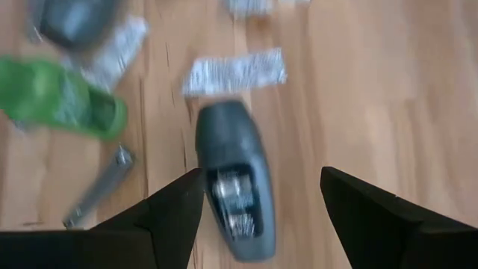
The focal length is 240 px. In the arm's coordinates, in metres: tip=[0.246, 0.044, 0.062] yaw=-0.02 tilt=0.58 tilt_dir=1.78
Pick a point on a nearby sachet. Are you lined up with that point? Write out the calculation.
Nearby sachet: pixel (234, 72)
Going straight down, the gripper lands at: (270, 177)
Error right in the picture ~ -0.030 m
Error up in the picture ~ 0.086 m
Picture right, in the arm's axes = (cos(yaw), sin(yaw)) = (cos(-0.02), sin(-0.02)) = (1.000, -0.020)
Picture up, in the arm's axes = (-sin(yaw), cos(yaw)) = (0.020, 1.000)
Move = error right * picture right + error up * picture up = -0.030 * (1.000, -0.020) + 0.086 * (0.020, 1.000) = (-0.028, 0.087) m
New position = tip + move = (0.246, 0.044) + (-0.028, 0.087) = (0.218, 0.131) m
Distance to move = sqrt((-0.028)**2 + 0.087**2) = 0.091 m
Lined up (within 0.02 m)? 0.091 >= 0.02, so no
